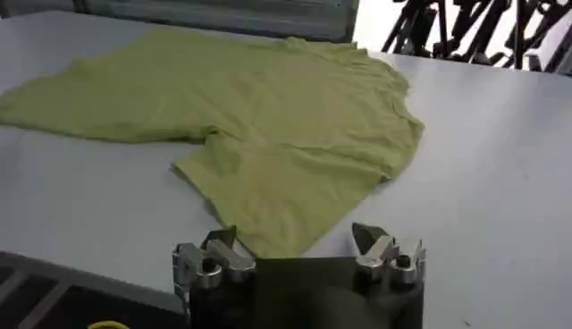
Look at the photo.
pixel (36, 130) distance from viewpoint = 32.1 cm
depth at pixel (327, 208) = 25.3 cm
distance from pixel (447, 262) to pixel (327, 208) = 9.8 cm
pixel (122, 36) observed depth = 60.3 cm
